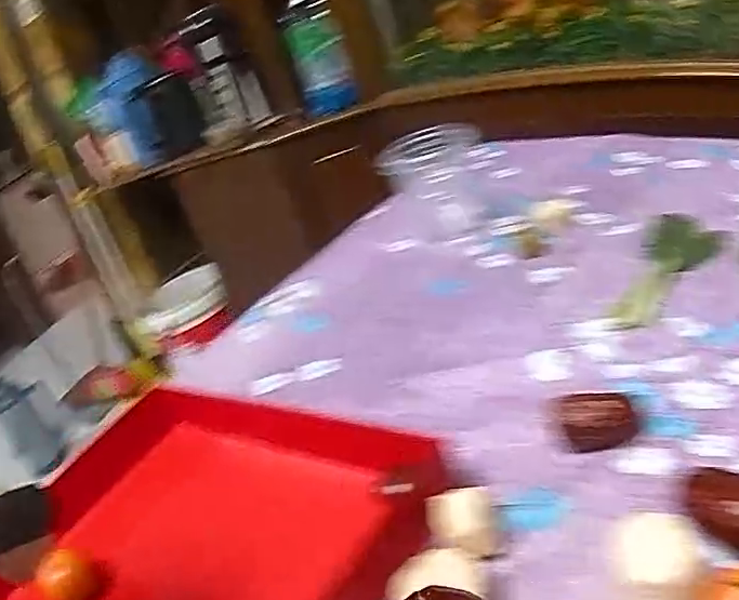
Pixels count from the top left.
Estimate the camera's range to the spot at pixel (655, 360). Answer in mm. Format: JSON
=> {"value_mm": 333}
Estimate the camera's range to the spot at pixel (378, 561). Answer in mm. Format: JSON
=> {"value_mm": 242}
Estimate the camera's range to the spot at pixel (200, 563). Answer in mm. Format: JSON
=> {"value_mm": 304}
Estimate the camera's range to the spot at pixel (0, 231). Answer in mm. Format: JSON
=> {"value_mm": 3455}
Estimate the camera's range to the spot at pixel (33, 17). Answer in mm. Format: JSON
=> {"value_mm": 1850}
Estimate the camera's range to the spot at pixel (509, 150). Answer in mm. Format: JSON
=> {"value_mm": 739}
